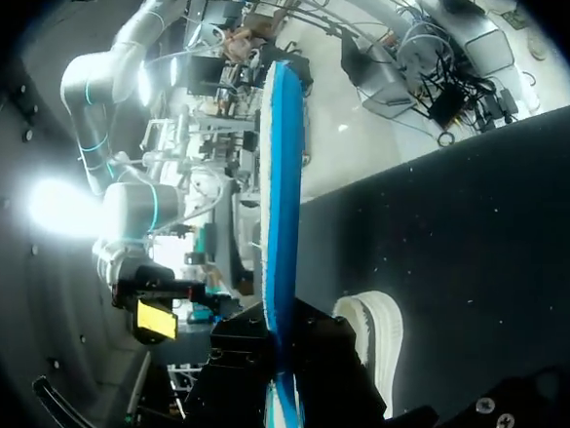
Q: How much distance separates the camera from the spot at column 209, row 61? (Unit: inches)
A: 57.7 in
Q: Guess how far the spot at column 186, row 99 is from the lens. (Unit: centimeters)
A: 449.2 cm
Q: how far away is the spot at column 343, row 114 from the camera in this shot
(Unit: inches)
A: 53.9 in
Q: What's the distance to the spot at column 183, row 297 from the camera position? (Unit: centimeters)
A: 22.4 cm
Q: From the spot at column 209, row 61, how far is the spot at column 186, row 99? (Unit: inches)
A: 155.5 in
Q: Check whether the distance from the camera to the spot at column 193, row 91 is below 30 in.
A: nope
